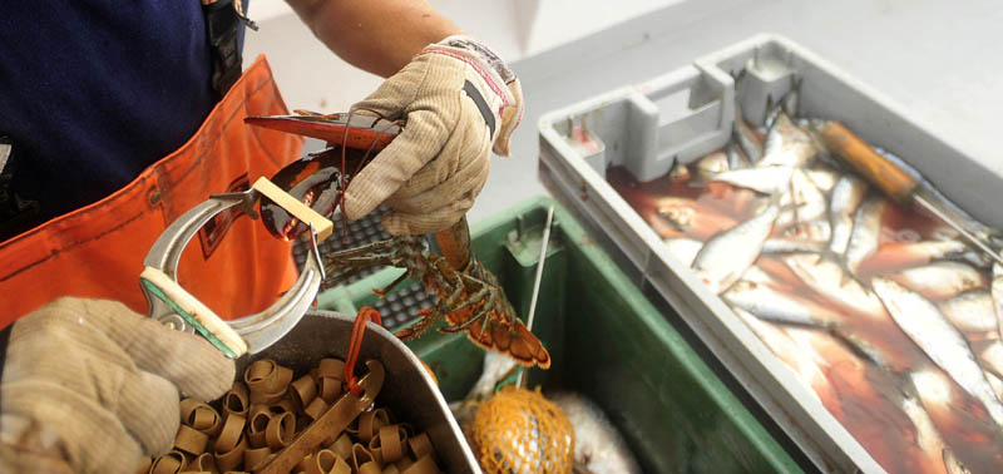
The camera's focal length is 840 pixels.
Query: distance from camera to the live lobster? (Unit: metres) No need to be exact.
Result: ~0.84 m
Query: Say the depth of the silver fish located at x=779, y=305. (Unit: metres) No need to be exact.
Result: ~1.09 m
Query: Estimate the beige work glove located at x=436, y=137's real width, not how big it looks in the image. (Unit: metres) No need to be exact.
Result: ~0.11 m
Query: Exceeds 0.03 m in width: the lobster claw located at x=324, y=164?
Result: yes
